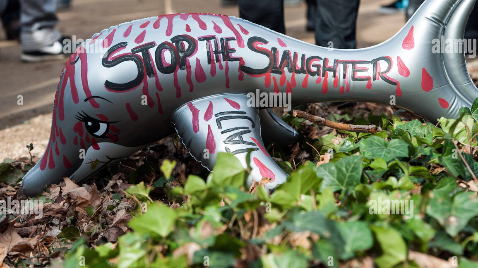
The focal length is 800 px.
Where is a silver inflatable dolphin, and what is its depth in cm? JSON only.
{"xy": [232, 82], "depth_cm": 143.6}
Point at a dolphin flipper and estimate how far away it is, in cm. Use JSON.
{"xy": [226, 134], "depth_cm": 138.8}
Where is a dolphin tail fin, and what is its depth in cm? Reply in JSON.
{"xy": [441, 30], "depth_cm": 143.9}
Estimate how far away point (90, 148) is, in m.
1.476
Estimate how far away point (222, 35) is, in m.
1.443
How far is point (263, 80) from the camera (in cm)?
144.3
